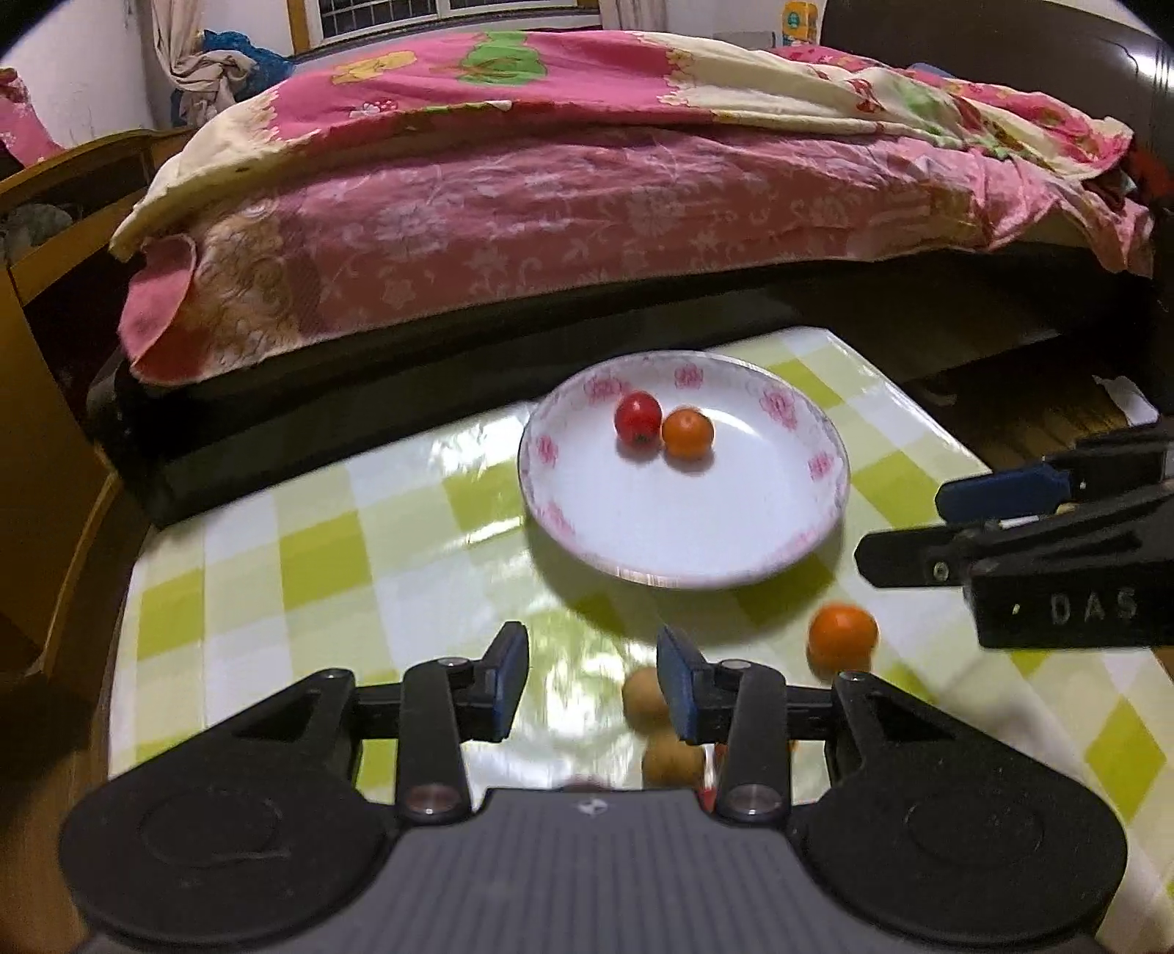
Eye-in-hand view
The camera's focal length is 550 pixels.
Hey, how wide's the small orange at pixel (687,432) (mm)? 31 millimeters
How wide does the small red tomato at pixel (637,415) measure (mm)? 28 millimeters
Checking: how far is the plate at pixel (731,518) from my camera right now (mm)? 294 millimeters
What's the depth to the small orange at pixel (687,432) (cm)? 31 centimeters
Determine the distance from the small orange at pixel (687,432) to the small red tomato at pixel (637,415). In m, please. 0.03 meters
